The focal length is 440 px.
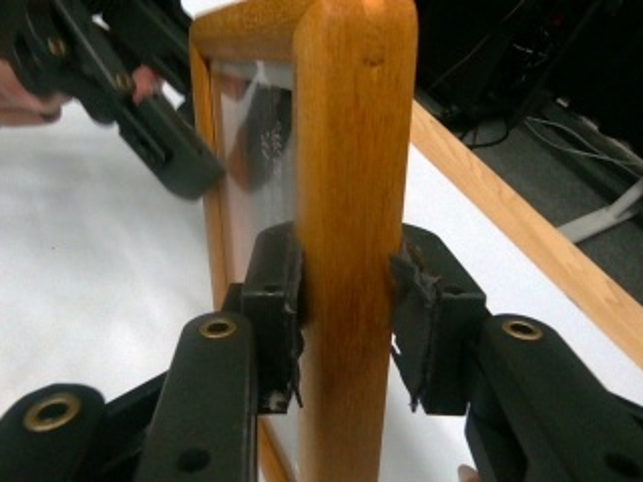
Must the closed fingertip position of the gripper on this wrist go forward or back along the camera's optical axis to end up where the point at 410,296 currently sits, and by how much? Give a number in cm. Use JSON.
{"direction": "back", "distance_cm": 3.2}

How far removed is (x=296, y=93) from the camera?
78mm

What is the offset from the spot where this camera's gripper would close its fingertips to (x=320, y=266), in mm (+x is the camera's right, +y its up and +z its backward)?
(-4, 2, 28)

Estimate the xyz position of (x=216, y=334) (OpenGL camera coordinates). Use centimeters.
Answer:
(-1.7, -1.5, -6.8)

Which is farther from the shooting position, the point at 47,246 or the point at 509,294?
the point at 509,294

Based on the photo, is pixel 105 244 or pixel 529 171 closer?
pixel 105 244

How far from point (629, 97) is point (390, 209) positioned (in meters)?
2.179

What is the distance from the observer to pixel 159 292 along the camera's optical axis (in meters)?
0.252

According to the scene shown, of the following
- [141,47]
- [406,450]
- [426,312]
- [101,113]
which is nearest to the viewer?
[426,312]

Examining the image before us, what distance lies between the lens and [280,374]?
0.253ft

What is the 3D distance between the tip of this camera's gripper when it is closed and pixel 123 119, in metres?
0.100

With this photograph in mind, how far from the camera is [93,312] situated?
23.4 centimetres

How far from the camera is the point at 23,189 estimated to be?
0.892 ft

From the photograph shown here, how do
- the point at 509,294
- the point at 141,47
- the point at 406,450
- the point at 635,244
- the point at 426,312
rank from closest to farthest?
the point at 426,312 < the point at 141,47 < the point at 406,450 < the point at 509,294 < the point at 635,244

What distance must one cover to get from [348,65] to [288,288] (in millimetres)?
39

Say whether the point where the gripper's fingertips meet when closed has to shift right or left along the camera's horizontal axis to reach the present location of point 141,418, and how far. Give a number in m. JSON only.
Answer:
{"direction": "left", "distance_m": 0.031}

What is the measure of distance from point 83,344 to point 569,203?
67.01 inches

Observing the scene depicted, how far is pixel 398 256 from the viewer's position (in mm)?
86

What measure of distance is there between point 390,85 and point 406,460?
21.2cm

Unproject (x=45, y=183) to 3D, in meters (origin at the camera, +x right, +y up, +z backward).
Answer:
(-0.183, 0.038, -0.280)

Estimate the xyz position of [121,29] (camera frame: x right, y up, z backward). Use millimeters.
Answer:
(-89, 94, -188)

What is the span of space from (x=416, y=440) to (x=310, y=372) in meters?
0.173

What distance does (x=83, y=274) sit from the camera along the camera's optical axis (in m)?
0.246

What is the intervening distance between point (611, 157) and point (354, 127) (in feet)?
7.083

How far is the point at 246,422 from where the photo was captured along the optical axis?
51 millimetres

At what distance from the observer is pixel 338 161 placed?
0.253ft

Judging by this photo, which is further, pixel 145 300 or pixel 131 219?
pixel 131 219
